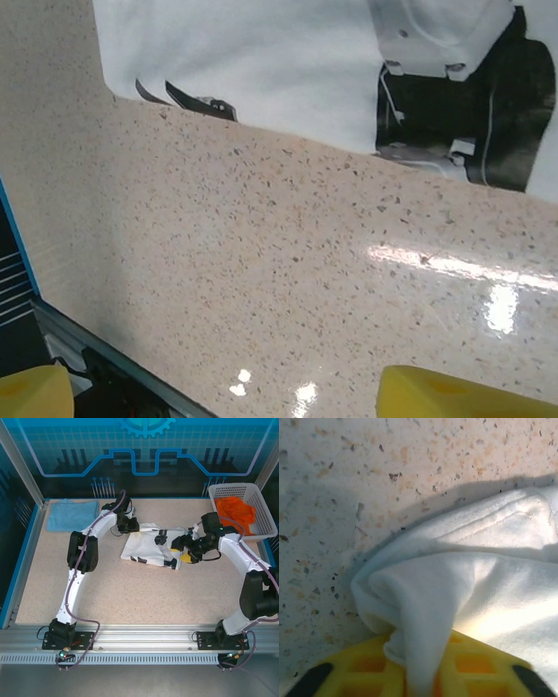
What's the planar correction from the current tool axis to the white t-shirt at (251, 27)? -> Right 1.5 centimetres / up 5.7 centimetres
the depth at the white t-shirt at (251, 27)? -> Roughly 22.6 centimetres
